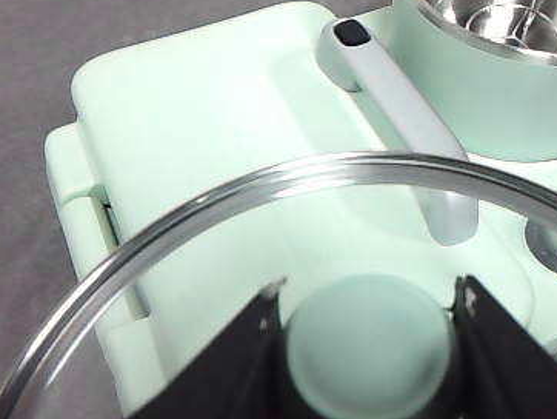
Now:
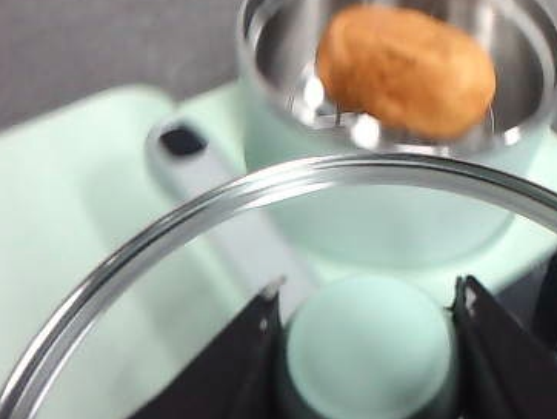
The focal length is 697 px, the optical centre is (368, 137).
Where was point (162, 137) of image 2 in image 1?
[337, 28]
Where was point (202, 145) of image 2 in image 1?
[367, 37]
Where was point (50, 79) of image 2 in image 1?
[223, 0]
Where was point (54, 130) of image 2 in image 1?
[244, 27]
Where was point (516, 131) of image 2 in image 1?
out of view
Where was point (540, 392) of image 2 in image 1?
on the gripper
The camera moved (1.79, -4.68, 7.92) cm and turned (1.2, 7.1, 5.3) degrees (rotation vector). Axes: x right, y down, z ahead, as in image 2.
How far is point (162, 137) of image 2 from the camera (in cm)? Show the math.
Match in image 1: (337, 28)
Lens distortion: small
Corrected for the turn = (337, 28) rotated by (-1.2, -7.1, -5.3) degrees = (240, 49)
Parallax in y = 49 - 137 = -88 px
Pixels from centre = 49 - 137 = -88 px
Depth = (focal length * move down - pixels from centre * move ahead) / parallax = (697 * (-4.68) - (-88) * 7.92) / (-88) = (-3261.96 - (-696.96)) / (-88) = -2565 / (-88) = 29.1 cm
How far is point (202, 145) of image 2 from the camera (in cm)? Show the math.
Match in image 1: (367, 37)
Lens distortion: small
Corrected for the turn = (367, 37) rotated by (-1.2, -7.1, -5.3) degrees = (272, 56)
Parallax in y = 56 - 145 = -89 px
Pixels from centre = 56 - 137 = -81 px
Depth = (focal length * move down - pixels from centre * move ahead) / parallax = (697 * (-4.68) - (-81) * 7.92) / (-89) = (-3261.96 - (-641.52)) / (-89) = -2620.44 / (-89) = 29.4 cm
